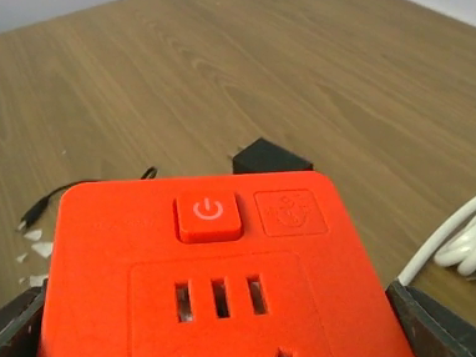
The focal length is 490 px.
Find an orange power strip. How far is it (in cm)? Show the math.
Position in the image: (218, 313)
Opposite edges: (45, 308), (390, 308)
Size in pixels = 390 - 45 = 345 px
Real size ≈ 5.7 cm
Depth = focal length * real size / size in pixels = 490 * 5.7 / 345 = 8.1 cm
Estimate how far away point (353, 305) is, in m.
0.082
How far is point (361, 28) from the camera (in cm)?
56.0
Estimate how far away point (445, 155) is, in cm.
37.8
